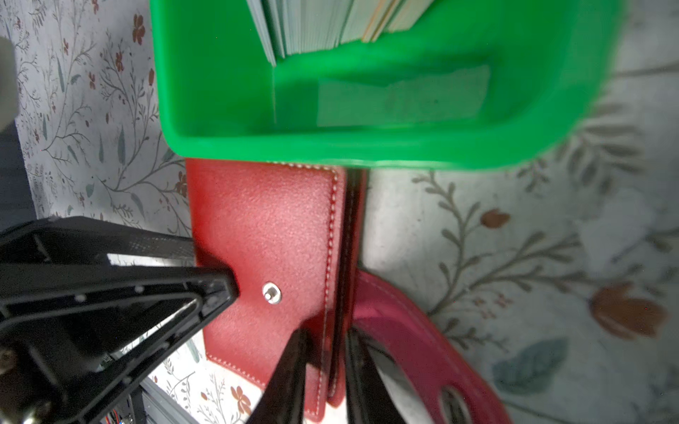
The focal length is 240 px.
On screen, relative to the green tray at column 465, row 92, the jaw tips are lower.
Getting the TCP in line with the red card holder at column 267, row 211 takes 0.8in to the left and 1.8in up.
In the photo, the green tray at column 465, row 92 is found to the right of the gripper.
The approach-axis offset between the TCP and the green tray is 0.4in.
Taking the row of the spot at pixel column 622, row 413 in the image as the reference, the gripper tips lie above it.
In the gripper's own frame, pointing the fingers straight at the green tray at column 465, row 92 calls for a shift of 1.5in to the right and 3.3in up.
